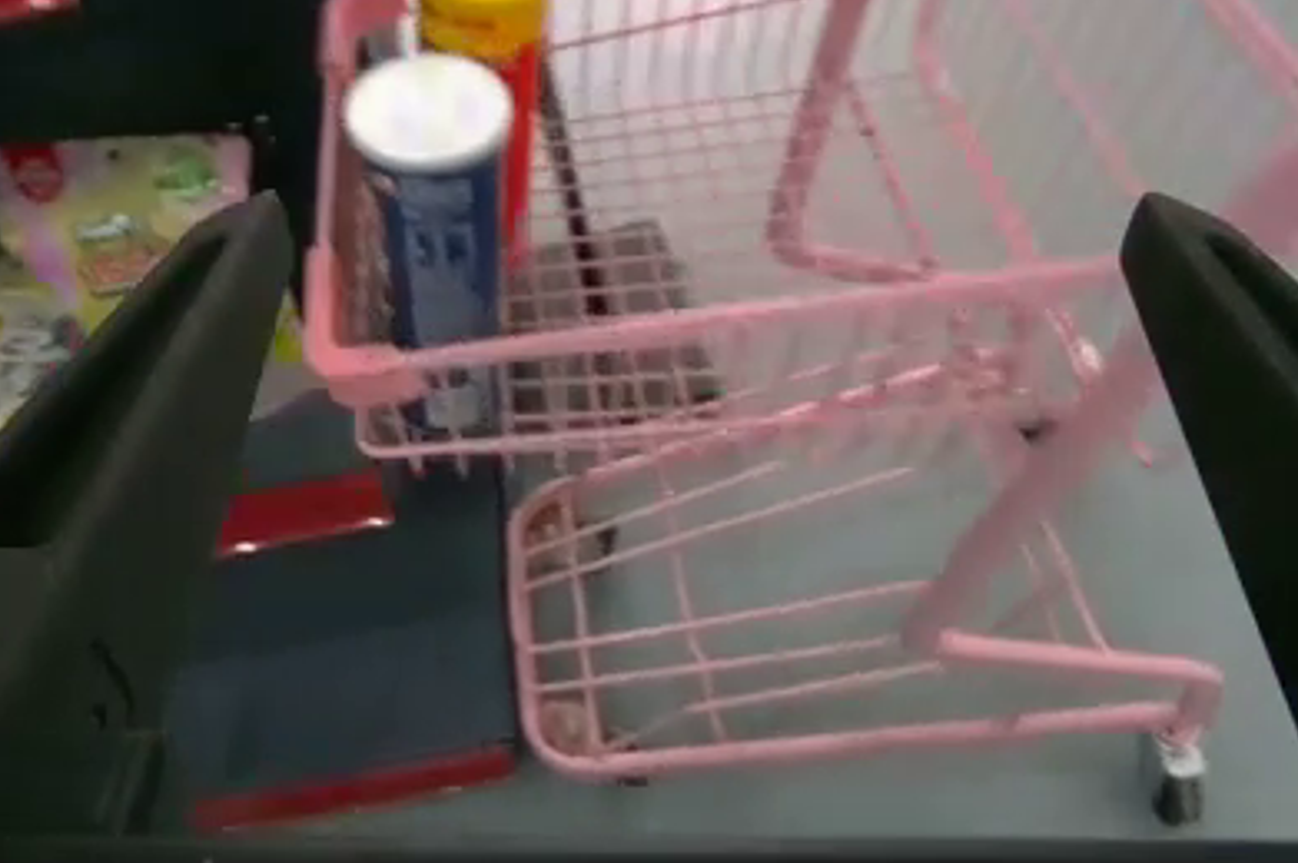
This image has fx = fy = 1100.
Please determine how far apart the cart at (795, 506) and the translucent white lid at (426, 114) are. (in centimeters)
about 80.6 centimeters

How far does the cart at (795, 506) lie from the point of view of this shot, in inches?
about 45.0 inches

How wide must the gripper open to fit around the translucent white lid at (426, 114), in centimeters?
about 6.8 centimeters

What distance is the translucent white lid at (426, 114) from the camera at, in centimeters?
about 44.6 centimeters

